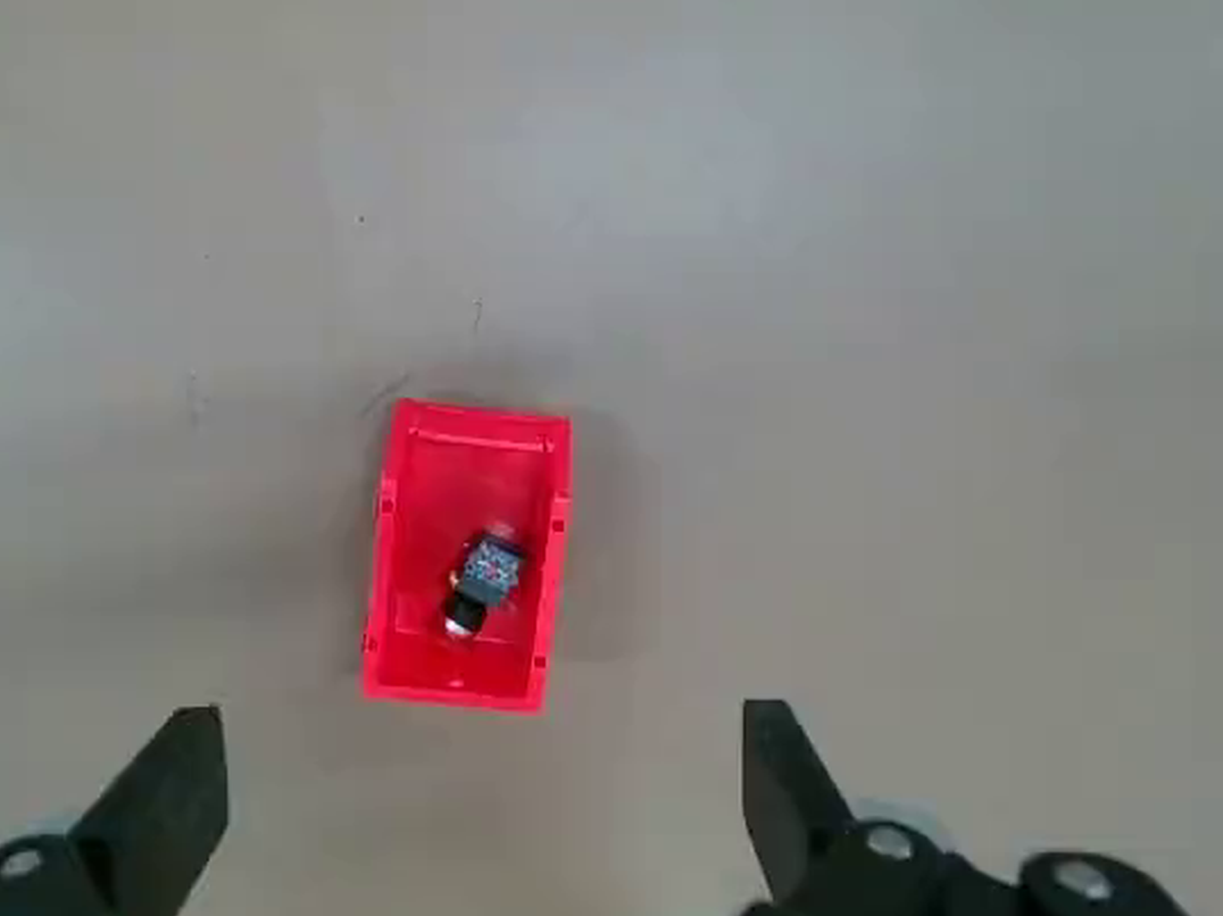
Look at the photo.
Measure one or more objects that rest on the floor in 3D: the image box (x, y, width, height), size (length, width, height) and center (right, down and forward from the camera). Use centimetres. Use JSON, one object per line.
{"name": "red plastic tray", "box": [364, 400, 209, 311], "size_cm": [17.0, 11.0, 9.5], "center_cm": [-8.9, 5.5, 55.9]}

